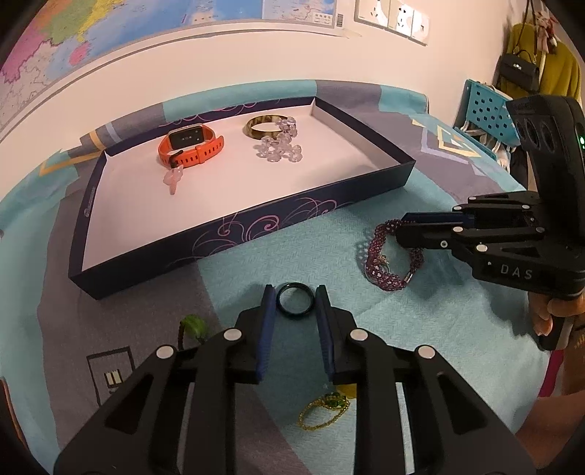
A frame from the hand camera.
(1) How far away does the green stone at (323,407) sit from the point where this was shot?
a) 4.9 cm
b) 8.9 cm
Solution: b)
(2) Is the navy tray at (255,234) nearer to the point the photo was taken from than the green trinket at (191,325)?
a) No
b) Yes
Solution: a)
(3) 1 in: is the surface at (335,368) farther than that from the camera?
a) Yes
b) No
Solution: a)
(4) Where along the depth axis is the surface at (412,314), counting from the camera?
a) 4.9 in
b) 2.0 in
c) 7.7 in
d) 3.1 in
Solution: a)
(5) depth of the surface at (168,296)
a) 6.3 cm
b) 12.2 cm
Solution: b)
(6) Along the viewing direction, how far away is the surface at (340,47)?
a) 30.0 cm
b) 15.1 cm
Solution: a)
